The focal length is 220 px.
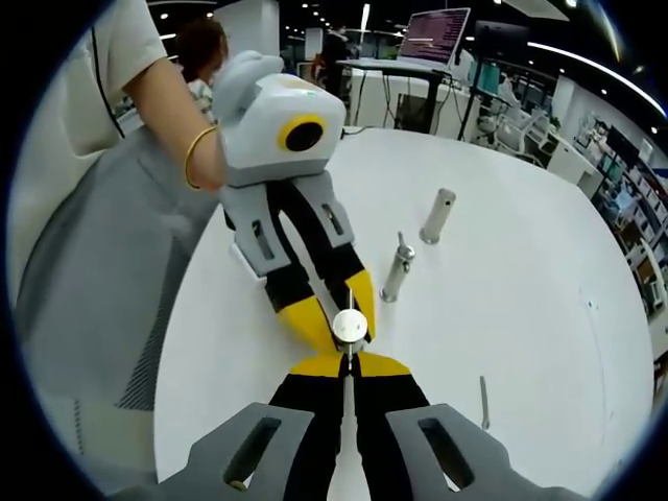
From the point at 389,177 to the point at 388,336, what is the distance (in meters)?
0.24

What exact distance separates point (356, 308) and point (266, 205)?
0.287 ft

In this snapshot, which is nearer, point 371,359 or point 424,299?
point 371,359

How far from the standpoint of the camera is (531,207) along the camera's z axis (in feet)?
1.05

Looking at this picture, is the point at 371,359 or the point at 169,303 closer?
the point at 371,359

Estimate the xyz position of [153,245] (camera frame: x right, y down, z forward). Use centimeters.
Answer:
(-22.8, -1.1, 19.2)

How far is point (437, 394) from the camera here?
14.5 cm

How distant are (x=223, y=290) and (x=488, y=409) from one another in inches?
10.95

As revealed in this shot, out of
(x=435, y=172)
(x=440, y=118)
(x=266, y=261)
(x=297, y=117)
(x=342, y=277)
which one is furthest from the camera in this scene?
(x=440, y=118)

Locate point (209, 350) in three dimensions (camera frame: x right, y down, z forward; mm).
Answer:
(-121, 85, 158)

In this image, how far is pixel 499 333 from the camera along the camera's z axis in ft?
0.57

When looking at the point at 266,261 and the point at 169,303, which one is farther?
the point at 169,303

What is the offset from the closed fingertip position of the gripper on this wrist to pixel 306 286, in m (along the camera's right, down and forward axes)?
(-0.026, -0.044, 0.002)

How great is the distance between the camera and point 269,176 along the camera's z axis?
12.6 centimetres

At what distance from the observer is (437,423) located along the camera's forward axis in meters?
0.05

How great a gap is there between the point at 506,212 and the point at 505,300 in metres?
0.18

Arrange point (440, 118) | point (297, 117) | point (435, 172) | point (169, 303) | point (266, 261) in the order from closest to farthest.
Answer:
point (297, 117), point (266, 261), point (169, 303), point (435, 172), point (440, 118)

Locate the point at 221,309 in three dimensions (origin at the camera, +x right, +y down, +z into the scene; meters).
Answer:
(-0.117, 0.052, 0.184)

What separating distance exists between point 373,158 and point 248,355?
0.35 meters

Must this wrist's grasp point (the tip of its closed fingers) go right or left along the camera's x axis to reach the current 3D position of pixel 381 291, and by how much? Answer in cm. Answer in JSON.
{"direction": "right", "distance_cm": 3.1}

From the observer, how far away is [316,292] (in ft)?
0.66

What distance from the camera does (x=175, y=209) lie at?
22.4cm

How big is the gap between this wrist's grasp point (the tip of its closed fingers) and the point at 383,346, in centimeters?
5.7

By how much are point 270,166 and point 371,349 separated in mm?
154

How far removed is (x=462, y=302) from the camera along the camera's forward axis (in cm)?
19.8

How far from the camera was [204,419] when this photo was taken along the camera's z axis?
4.63 inches

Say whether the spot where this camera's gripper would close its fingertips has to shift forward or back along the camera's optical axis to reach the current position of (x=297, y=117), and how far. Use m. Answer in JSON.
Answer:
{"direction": "back", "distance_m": 0.036}
